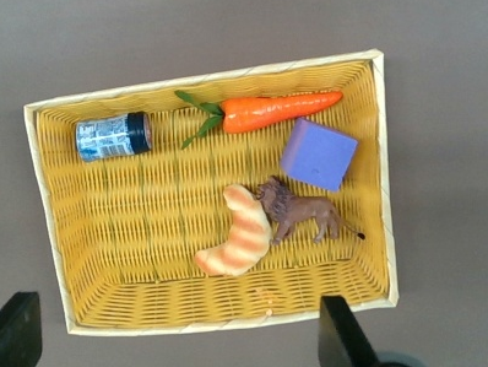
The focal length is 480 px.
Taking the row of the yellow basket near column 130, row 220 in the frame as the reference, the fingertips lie below it.
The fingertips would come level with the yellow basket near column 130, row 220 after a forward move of 42 centimeters.
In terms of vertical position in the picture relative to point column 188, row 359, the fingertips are further up.
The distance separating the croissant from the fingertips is 41 centimeters.
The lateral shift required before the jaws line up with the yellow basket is 9 centimeters left.
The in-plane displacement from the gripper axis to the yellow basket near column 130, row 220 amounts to 9 centimeters left and 10 centimeters down.
